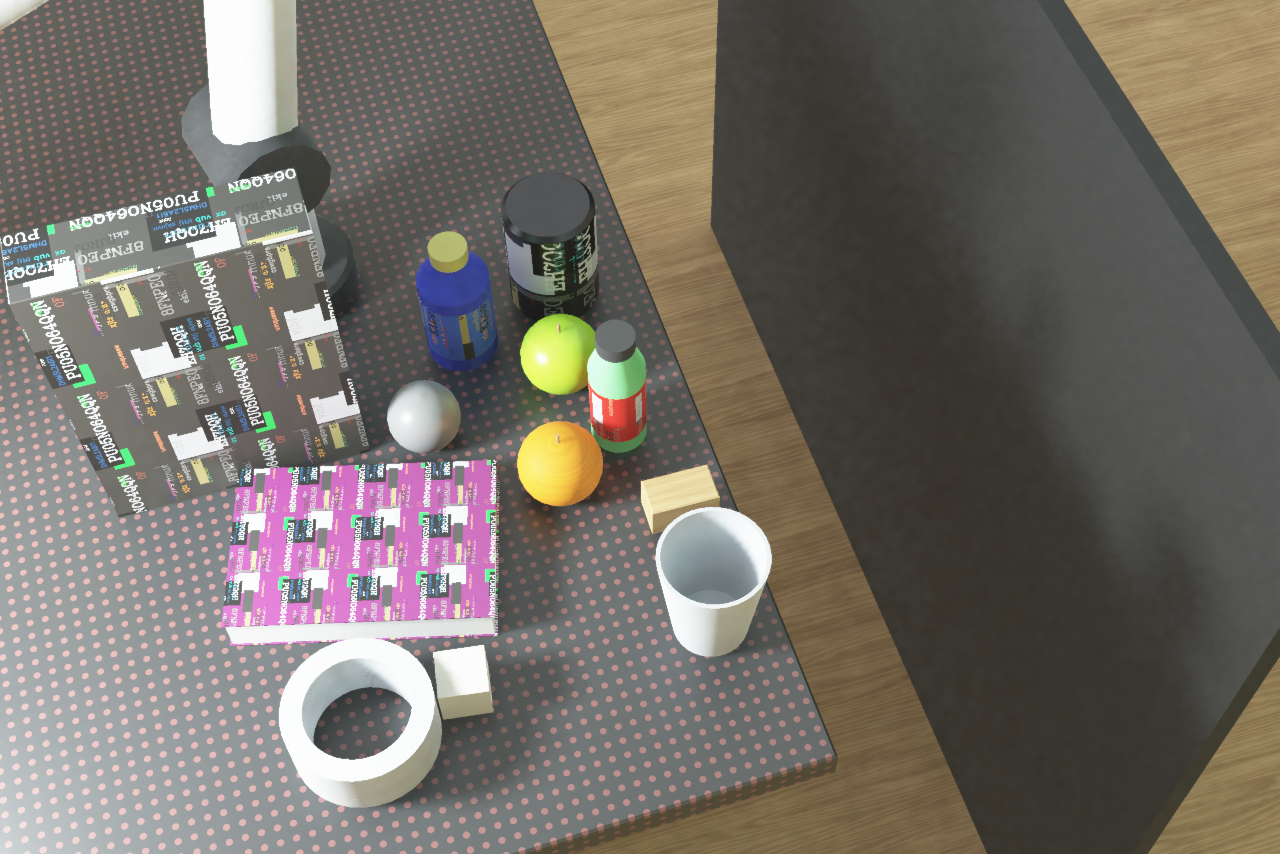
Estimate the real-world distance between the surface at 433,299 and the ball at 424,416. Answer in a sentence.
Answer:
The distance of the surface at 433,299 from the ball at 424,416 is about 0.09 metres.
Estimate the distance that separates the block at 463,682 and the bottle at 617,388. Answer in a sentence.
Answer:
The actual distance between the block at 463,682 and the bottle at 617,388 is close to 0.24 metres.
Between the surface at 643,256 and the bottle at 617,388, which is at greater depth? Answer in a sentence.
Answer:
Looking at the surface at 643,256 and the bottle at 617,388, the one further back is the surface at 643,256.
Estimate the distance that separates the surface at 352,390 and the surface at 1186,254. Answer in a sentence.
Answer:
The distance from the surface at 352,390 to the surface at 1186,254 is 0.62 metres.
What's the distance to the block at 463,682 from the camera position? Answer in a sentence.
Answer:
Along the camera's viewing axis, the block at 463,682 is 1.21 metres out.
